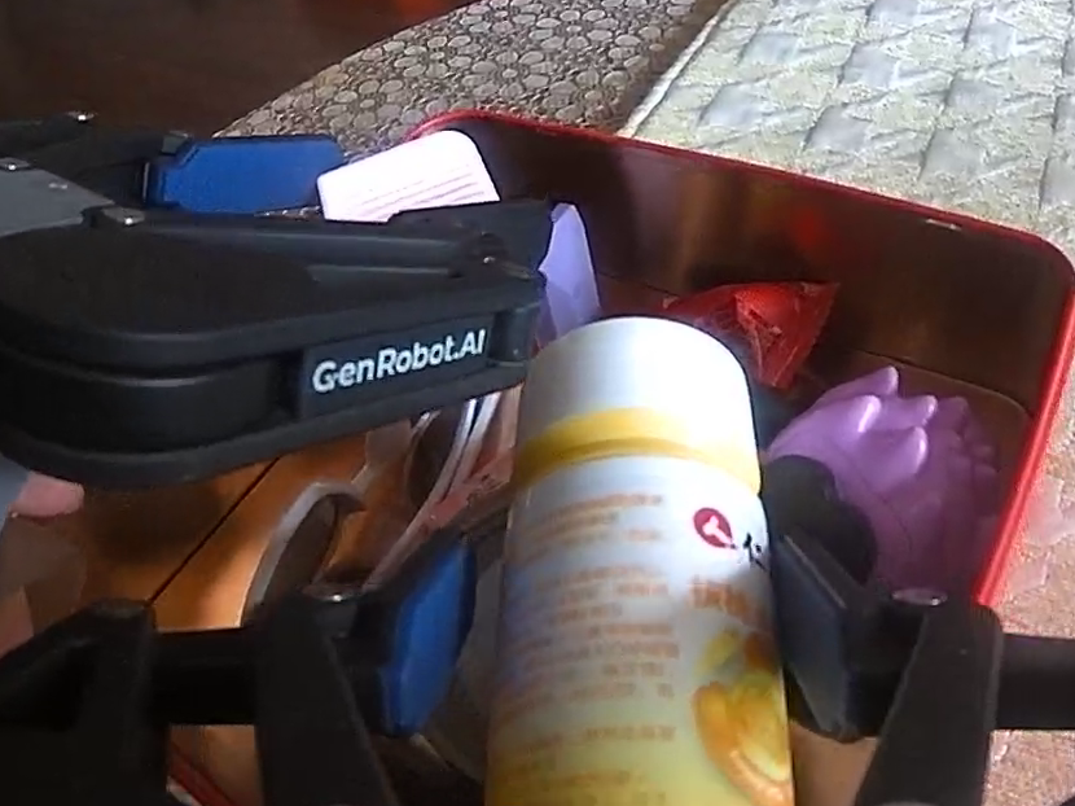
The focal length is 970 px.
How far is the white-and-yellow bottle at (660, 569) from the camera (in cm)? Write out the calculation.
Actual size ≈ 3.4 cm
Endpoints: (503, 569), (767, 569)
Apparent size = 767 − 503 = 264 px
Distance = focal length × actual size / apparent size = 970 × 3.4 / 264 = 12.5 cm
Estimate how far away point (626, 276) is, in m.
0.278
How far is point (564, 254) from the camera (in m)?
0.254
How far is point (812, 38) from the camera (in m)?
0.390
